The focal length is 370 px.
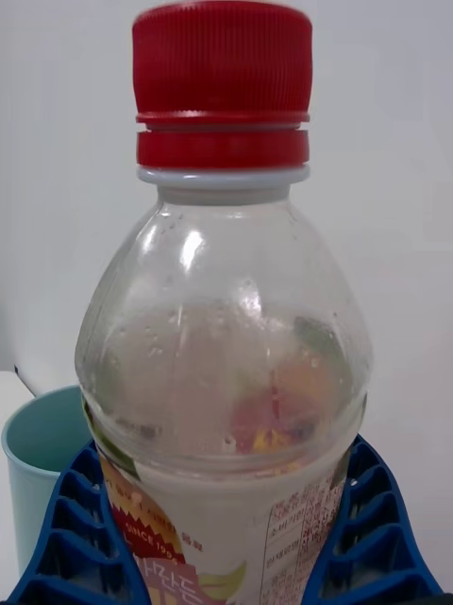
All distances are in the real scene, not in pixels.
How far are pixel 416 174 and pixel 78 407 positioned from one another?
1.415 feet

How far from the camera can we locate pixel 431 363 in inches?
9.77

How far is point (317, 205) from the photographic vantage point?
11.56 inches

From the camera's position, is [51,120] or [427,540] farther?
[51,120]

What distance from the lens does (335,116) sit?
0.916ft

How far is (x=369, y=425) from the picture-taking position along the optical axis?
29.0 cm

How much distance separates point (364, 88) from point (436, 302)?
0.159 m

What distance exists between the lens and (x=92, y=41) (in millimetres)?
491

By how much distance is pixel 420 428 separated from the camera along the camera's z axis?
0.846 feet

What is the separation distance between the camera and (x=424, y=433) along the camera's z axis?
25.7 cm

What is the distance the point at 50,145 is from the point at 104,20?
9.25 inches

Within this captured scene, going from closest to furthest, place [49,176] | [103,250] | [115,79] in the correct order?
[115,79] < [103,250] < [49,176]

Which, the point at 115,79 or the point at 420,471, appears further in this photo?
the point at 115,79

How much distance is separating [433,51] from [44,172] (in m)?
0.629

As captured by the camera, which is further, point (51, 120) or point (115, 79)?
point (51, 120)

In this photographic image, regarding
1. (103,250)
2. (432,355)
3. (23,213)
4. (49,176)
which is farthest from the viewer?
(23,213)

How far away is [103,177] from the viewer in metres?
0.516

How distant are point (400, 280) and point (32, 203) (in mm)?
704

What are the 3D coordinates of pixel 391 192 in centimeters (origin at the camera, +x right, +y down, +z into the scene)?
(11.8, -7.9, 25.8)

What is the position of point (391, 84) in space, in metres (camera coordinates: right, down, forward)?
(0.114, -0.150, 0.248)

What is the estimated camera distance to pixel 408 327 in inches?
10.09

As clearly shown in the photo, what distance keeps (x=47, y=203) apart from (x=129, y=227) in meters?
0.281

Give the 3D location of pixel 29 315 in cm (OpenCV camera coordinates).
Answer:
(-42.7, 2.2, 81.6)
